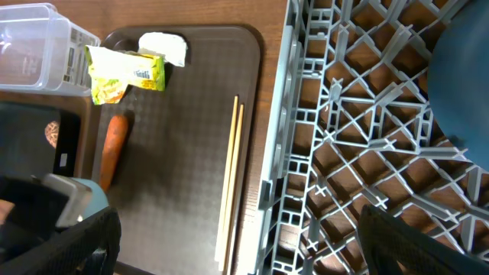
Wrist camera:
the brown serving tray @ <165, 191> distance (gripper tips) (mm): 327
